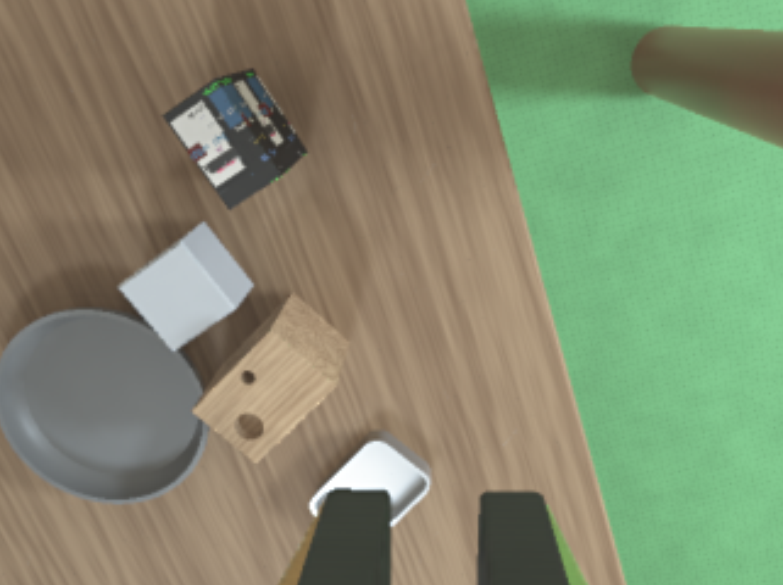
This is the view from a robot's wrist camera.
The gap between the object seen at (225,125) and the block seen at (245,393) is 6.7 cm.
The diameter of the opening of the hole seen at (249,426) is 1.7 cm.
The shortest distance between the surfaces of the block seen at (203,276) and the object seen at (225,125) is 4.3 cm.
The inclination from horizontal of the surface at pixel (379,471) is 0°.
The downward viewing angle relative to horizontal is 72°.
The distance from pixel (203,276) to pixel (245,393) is 6.7 cm.
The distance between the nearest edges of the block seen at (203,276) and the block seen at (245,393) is 1.9 cm.
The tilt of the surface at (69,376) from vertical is 90°.
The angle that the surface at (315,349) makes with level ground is 89°.
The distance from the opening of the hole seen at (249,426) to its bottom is 0.9 cm.
